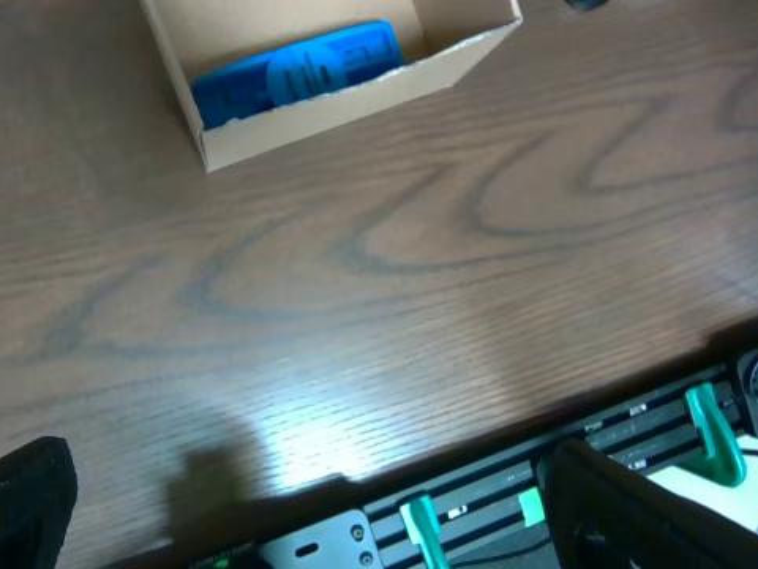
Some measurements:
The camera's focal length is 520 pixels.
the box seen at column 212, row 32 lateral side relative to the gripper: left
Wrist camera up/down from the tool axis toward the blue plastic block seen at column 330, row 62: up
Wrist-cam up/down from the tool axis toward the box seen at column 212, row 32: up
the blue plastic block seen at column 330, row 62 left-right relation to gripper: right
